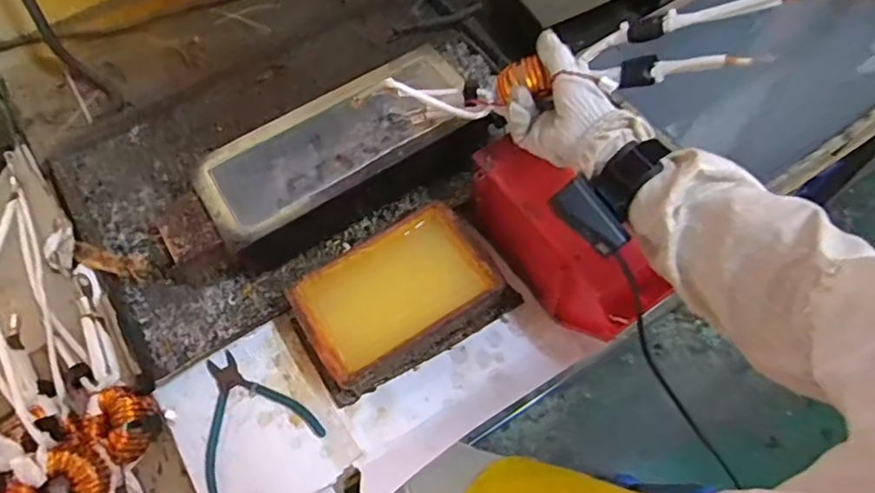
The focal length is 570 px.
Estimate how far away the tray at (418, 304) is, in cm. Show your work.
Edge pixels: (310, 355), (488, 253)
True size ~ 22.5 cm
Apparent size = sqrt((488 - 310)**2 + (355 - 253)**2) = 205 px
Depth = focal length * true size / apparent size = 570 * 22.5 / 205 = 62.6 cm
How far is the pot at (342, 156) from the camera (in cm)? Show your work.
Edge pixels: (210, 217), (462, 81)
True size ~ 35.9 cm
Apparent size = sqrt((462 - 210)**2 + (217 - 81)**2) = 286 px
Depth = focal length * true size / apparent size = 570 * 35.9 / 286 = 71.5 cm
